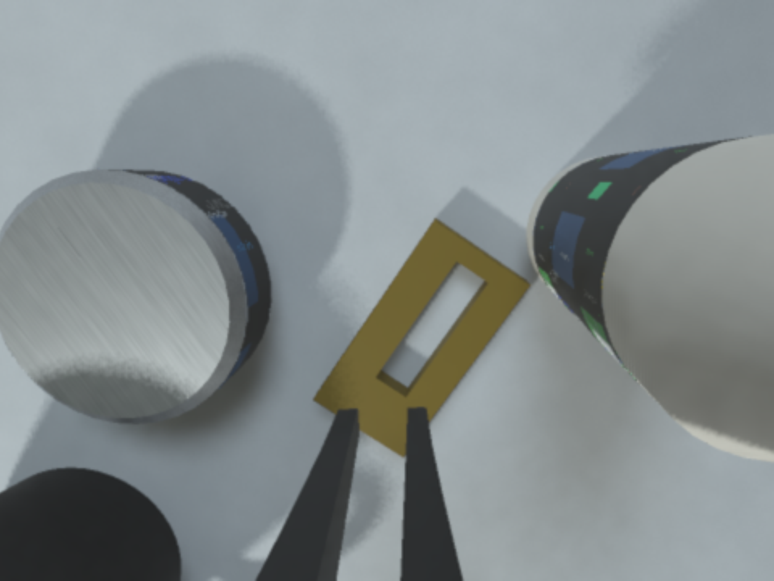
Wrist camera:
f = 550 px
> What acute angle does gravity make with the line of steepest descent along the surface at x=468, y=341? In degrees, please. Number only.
90
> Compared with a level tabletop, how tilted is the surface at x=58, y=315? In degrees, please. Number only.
0
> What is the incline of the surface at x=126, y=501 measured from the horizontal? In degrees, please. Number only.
83
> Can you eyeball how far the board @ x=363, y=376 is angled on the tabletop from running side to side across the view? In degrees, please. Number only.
57
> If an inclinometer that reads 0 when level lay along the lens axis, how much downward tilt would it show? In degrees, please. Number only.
77
